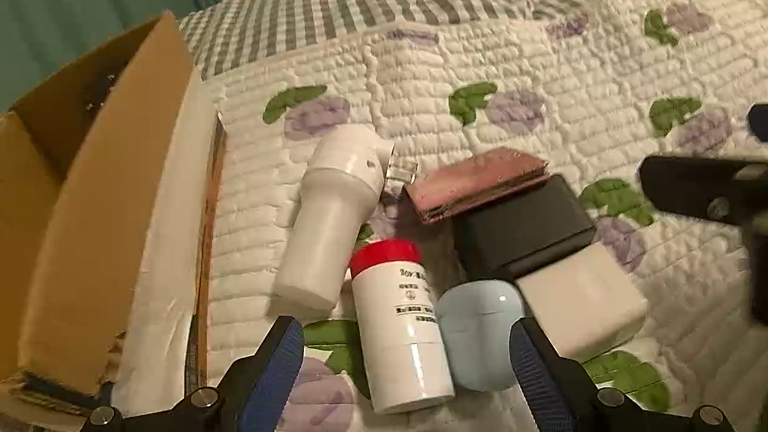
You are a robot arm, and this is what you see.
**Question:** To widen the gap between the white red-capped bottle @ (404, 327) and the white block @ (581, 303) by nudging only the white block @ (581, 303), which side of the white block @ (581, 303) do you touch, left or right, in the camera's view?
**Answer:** left

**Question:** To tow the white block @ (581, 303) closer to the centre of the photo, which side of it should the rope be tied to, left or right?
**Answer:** left

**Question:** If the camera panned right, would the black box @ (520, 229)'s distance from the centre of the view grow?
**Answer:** no

